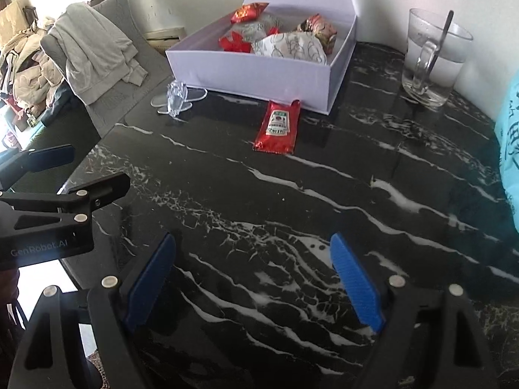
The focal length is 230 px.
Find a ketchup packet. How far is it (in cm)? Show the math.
Location: (276, 137)
Endpoints: (262, 123), (296, 128)
Span in the image = √((296 - 262)² + (128 - 123)²) = 34 px
Physical span ≈ 3.5 cm
Distance from the camera = focal length · physical span / span in the image = 230 · 3.5 / 34 = 23.7 cm
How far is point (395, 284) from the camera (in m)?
0.066
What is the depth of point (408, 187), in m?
0.172
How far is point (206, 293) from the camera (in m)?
0.147
